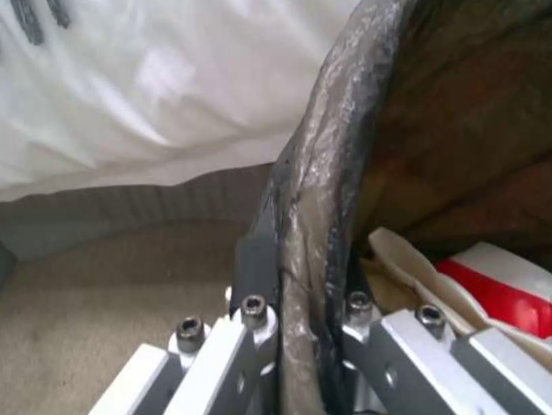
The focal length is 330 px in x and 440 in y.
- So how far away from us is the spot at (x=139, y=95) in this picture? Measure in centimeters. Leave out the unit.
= 35.3
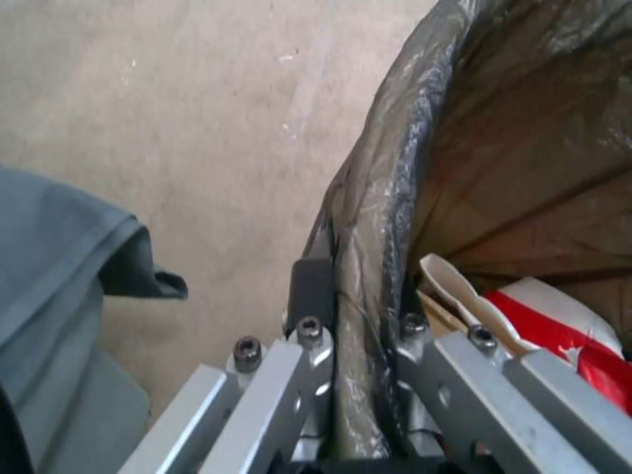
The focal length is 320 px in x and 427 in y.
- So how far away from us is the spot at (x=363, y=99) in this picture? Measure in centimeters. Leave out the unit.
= 77.8
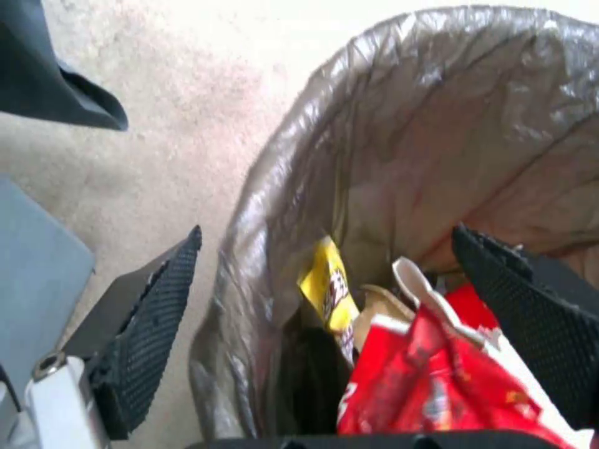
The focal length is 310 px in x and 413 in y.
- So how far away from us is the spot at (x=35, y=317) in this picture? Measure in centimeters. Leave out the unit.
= 29.4
